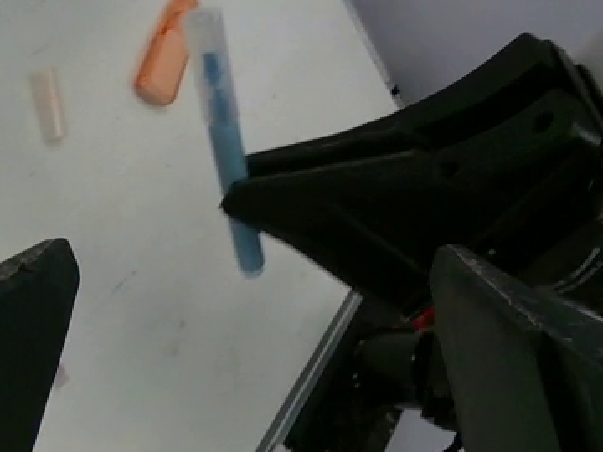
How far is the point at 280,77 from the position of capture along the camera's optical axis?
1.672 ft

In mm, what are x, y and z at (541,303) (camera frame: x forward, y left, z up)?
(106, -38, -12)

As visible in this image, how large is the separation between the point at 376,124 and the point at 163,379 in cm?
23.2

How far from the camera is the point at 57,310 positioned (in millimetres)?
141

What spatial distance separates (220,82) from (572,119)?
10.7 centimetres

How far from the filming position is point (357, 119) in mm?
587

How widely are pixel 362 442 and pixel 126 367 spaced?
23.7 cm

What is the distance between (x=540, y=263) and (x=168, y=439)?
26.5 centimetres

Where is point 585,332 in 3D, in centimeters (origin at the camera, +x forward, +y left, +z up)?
(9.4, -4.0, -1.5)

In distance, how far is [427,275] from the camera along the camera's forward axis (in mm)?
239

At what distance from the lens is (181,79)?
0.420m

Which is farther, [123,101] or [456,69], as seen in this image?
[456,69]

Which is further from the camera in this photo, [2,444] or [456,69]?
[456,69]

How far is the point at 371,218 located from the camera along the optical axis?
22.8cm

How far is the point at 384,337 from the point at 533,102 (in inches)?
13.26

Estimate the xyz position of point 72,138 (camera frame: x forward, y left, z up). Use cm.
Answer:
(36.5, 12.9, 5.0)

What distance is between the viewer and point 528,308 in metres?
0.104

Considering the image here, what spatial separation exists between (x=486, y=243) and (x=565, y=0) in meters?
0.434

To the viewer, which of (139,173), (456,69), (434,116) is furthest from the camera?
(456,69)

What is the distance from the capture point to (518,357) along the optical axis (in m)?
0.099

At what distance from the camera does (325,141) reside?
9.48 inches

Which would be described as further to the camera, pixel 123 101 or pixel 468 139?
pixel 123 101

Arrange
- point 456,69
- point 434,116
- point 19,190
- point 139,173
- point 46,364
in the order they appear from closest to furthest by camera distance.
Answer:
1. point 46,364
2. point 434,116
3. point 19,190
4. point 139,173
5. point 456,69
